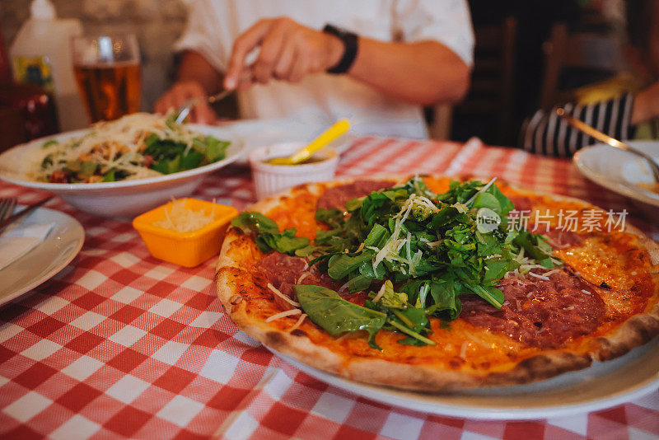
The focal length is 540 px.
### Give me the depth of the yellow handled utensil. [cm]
roughly 57.6 cm

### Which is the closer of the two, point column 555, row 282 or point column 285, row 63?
point column 555, row 282

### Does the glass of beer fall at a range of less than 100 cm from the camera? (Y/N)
Y

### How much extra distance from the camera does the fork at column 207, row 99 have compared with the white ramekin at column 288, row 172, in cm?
roughly 13.8 cm

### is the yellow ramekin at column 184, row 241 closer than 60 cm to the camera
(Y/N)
Y

